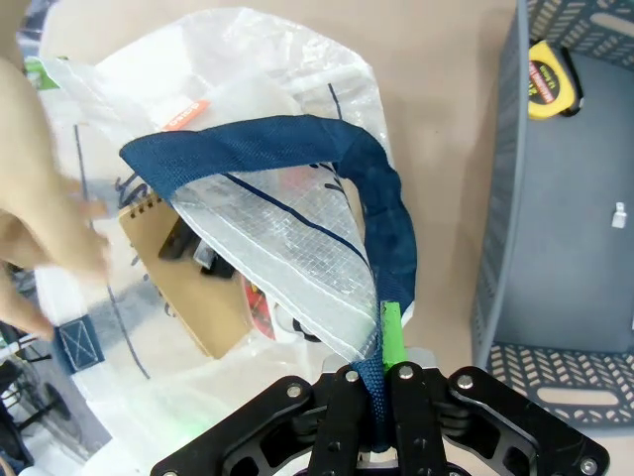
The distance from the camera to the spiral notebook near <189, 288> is 0.266 m.
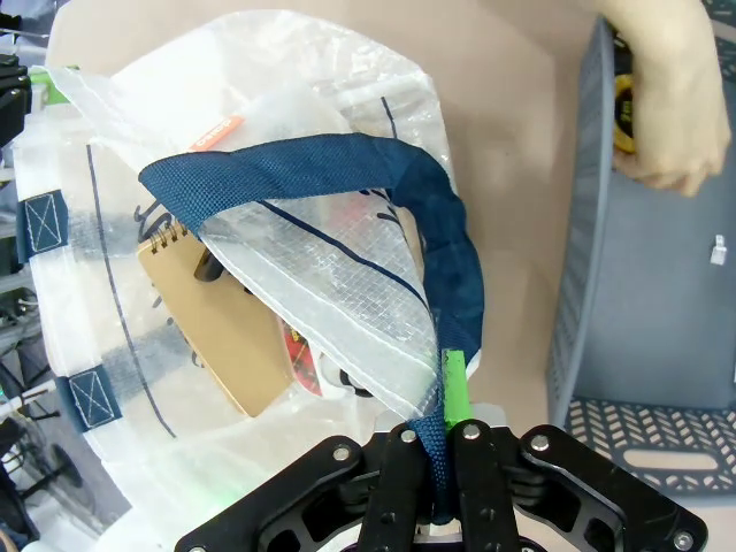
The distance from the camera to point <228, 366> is 0.269 m.
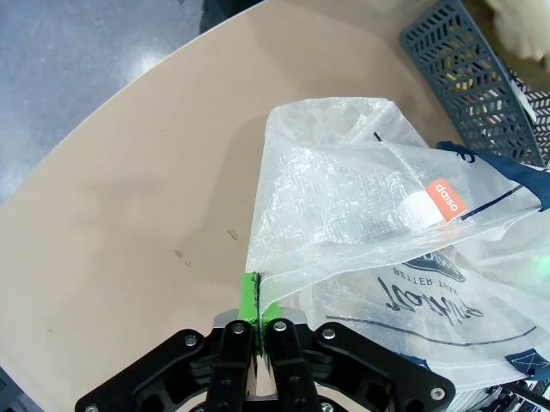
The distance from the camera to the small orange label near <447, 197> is 0.209 m.
